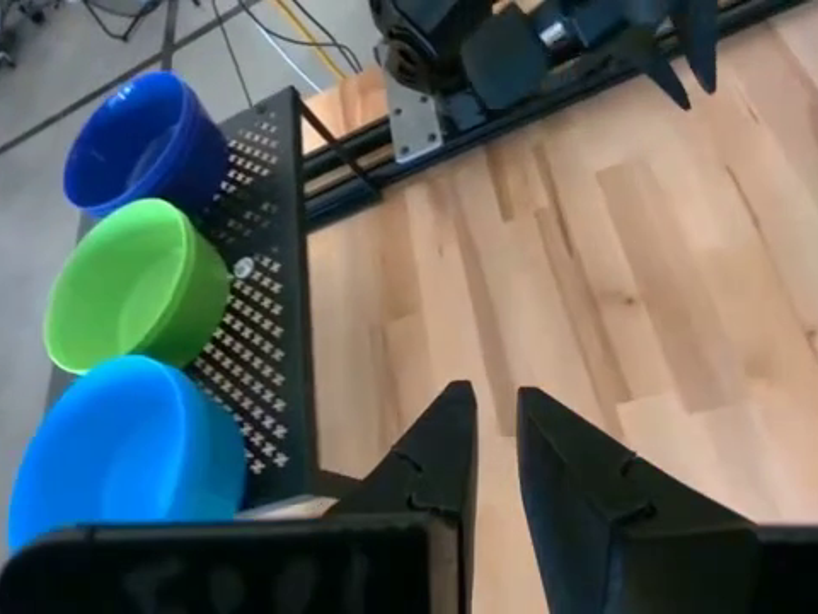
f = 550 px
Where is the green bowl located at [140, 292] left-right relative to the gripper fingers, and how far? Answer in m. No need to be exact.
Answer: 0.24 metres to the left
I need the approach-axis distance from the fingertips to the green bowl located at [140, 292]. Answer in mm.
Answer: 282 millimetres
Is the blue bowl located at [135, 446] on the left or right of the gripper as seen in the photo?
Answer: left
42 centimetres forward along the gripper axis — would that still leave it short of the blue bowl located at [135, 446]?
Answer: no
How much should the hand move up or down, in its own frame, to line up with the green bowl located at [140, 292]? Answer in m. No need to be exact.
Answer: 0.07 metres down
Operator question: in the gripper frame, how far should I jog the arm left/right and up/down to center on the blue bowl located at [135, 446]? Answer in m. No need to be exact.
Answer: 0.20 metres to the left; 0.14 metres down
